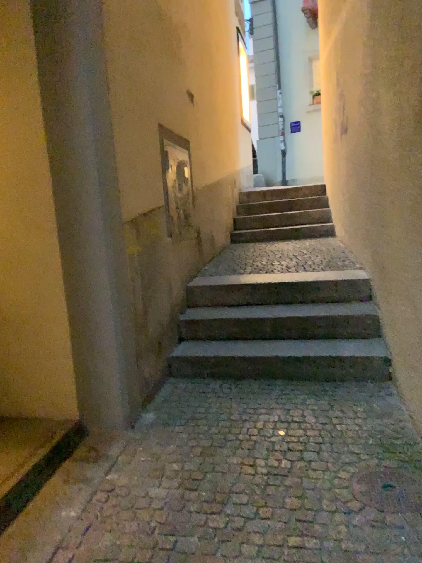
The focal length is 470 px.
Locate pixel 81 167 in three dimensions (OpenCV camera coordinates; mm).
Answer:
(-620, -521, 2248)

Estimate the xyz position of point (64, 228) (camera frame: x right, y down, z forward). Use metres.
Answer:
(-0.73, -0.23, 2.31)

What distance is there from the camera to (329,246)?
4773 mm

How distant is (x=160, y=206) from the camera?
305cm

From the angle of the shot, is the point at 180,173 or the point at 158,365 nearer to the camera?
the point at 158,365

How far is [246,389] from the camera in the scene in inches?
113

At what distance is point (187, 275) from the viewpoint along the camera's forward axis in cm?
376

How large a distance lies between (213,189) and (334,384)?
8.45 ft

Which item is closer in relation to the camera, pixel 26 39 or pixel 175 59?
pixel 26 39

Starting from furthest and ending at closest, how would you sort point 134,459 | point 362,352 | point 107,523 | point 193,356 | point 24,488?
1. point 193,356
2. point 362,352
3. point 134,459
4. point 24,488
5. point 107,523

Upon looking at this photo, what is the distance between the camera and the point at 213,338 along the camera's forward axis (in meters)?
3.38

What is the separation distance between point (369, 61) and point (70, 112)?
1.96 m

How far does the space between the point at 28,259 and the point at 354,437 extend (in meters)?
1.83

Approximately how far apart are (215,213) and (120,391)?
2.89 m

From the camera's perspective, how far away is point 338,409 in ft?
8.30

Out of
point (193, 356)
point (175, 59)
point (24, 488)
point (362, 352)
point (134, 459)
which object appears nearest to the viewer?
point (24, 488)

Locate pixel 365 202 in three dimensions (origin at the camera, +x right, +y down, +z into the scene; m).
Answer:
(1.18, -0.56, 3.57)

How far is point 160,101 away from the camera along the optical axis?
311 cm

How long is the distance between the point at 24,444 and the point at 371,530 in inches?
61.4

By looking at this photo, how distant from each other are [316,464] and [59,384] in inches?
53.0

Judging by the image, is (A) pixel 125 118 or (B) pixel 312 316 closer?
(A) pixel 125 118

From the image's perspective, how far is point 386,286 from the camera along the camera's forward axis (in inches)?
114

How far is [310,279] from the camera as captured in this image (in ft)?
11.7
